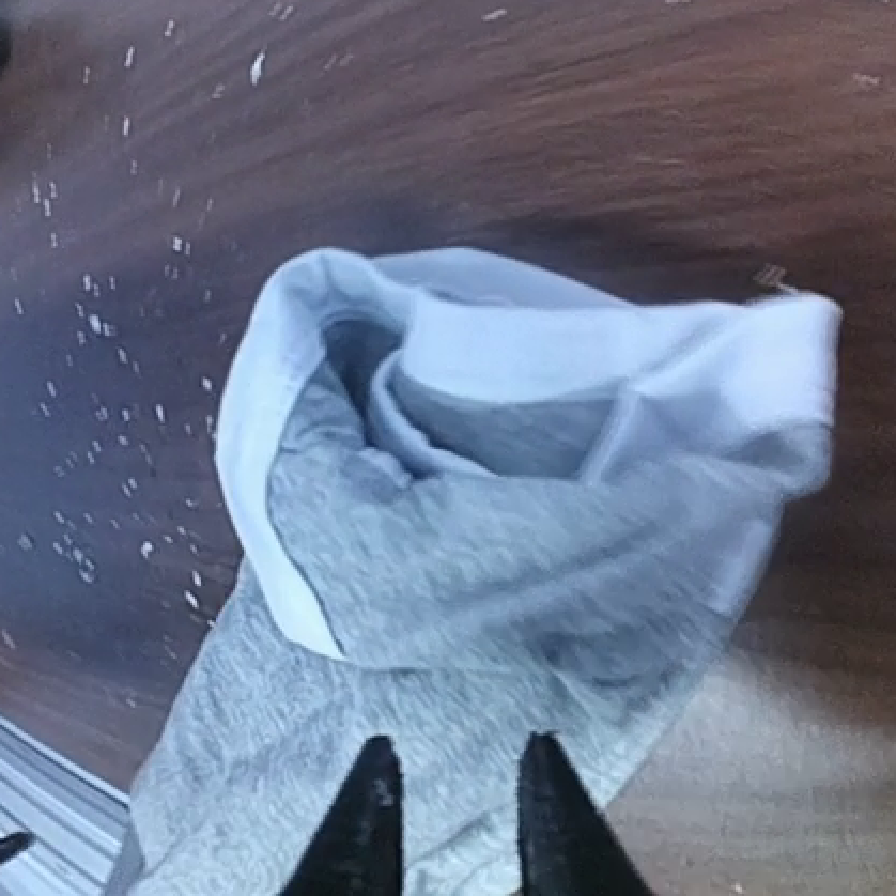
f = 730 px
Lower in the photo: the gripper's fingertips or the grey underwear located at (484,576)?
the gripper's fingertips
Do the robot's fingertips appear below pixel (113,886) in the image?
nope
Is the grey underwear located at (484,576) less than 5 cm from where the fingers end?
yep
